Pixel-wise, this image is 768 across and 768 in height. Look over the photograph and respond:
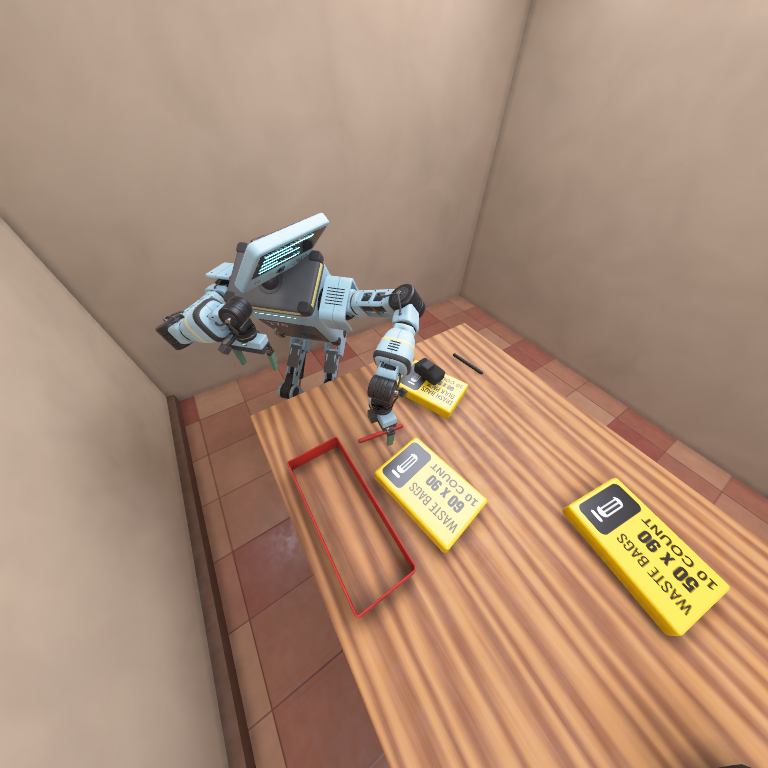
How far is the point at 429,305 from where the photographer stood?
2940 mm

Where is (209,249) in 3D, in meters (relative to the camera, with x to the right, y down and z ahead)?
(-0.989, -0.762, 1.560)

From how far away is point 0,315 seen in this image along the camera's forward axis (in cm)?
88.3

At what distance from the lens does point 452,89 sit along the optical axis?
1720 mm

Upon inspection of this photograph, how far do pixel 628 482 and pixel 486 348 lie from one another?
73.7 centimetres

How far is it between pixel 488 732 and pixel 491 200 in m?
2.978

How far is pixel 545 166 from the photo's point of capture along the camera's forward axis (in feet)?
6.306

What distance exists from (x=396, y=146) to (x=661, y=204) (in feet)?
5.147

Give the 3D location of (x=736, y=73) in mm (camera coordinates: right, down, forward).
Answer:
(1531, -1348, 1196)

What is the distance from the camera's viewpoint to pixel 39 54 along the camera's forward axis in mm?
944

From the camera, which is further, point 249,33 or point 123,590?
point 249,33

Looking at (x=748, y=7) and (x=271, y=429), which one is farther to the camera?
(x=748, y=7)

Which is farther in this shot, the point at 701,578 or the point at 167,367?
the point at 167,367

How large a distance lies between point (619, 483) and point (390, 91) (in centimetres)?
219.5

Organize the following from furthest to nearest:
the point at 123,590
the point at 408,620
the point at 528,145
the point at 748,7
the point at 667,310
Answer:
the point at 528,145 > the point at 667,310 > the point at 748,7 > the point at 123,590 > the point at 408,620

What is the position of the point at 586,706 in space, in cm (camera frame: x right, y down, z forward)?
(43.5, 69.3, 59.1)

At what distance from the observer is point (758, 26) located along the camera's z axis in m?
1.116

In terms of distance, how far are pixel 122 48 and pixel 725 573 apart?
261.1cm

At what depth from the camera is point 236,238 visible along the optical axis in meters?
1.597

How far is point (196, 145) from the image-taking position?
1.278m

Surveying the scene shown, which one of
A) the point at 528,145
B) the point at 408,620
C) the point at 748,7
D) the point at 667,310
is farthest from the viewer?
the point at 528,145

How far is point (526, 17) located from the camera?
169.0 cm

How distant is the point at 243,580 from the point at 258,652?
29.2 centimetres
